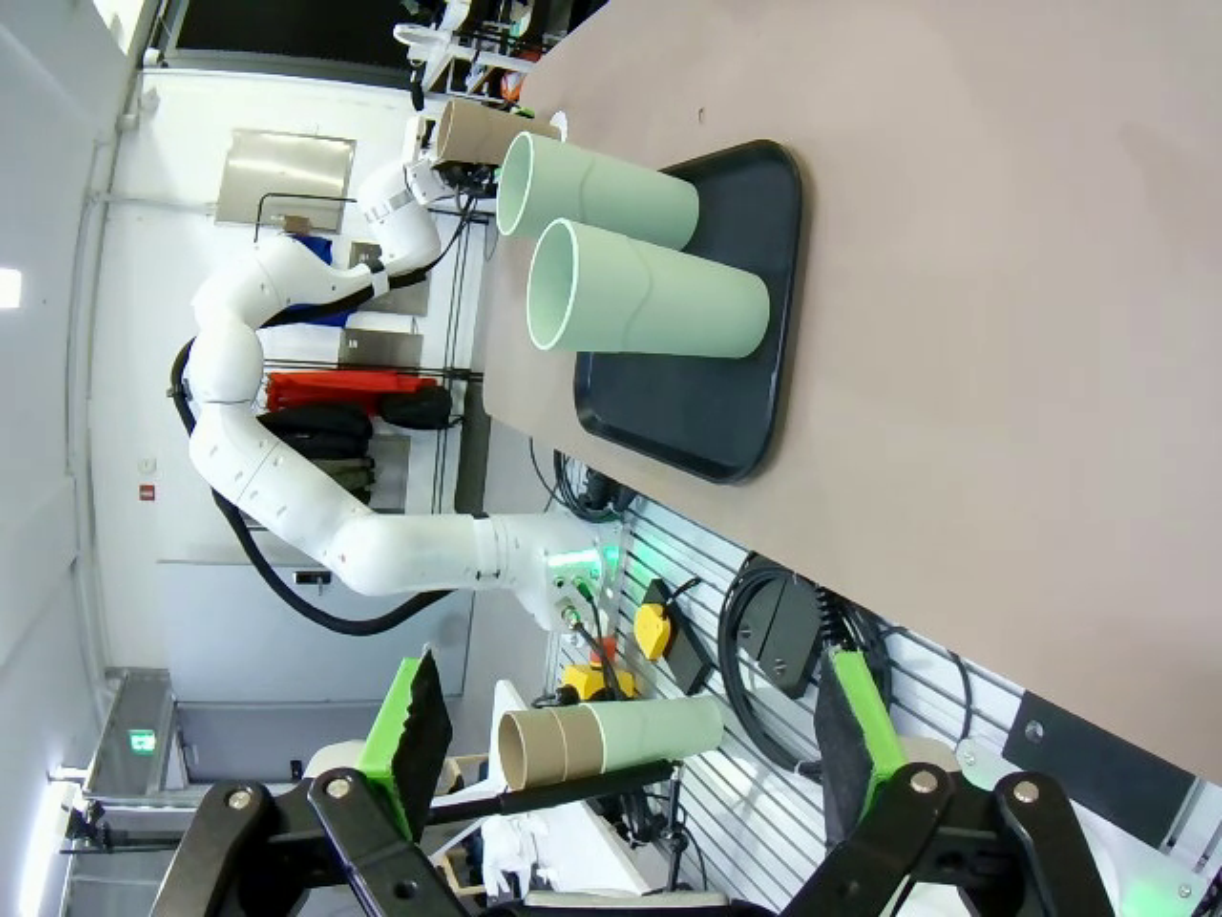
> Is the mint cup at (604,291) narrow enough for a 0.13 m grip?
A. Yes B. No
A. Yes
> Hey, the place where the tray at (697,415) is: how would the mint cup at (604,291) have to move to get there, in the camera's left/right, up/down and forward/back?
A. 0.08 m to the left, 0.06 m down and 0.15 m forward B. 0.08 m to the right, 0.06 m up and 0.15 m forward C. 0.08 m to the right, 0.06 m down and 0.15 m forward D. 0.08 m to the left, 0.06 m up and 0.15 m forward
C. 0.08 m to the right, 0.06 m down and 0.15 m forward
